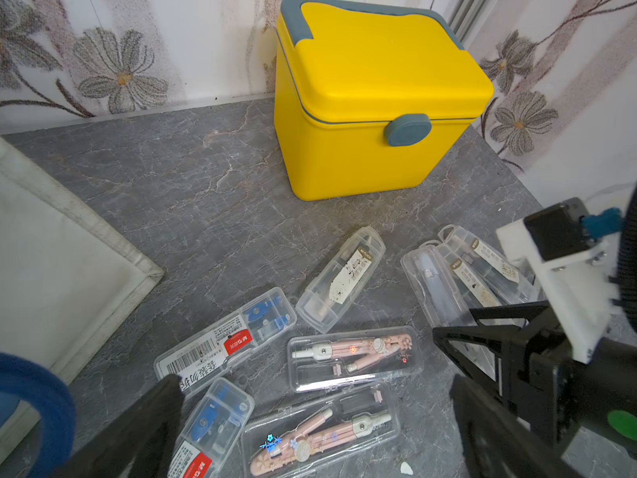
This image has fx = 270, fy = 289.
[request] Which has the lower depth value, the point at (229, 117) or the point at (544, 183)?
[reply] point at (229, 117)
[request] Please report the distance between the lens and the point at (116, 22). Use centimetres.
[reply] 29.9
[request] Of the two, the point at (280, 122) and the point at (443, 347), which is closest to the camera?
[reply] point at (443, 347)
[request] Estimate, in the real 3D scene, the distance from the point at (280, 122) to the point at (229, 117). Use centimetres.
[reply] 8.6
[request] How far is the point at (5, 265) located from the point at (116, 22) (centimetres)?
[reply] 29.6
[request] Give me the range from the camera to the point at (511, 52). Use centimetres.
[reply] 47.8
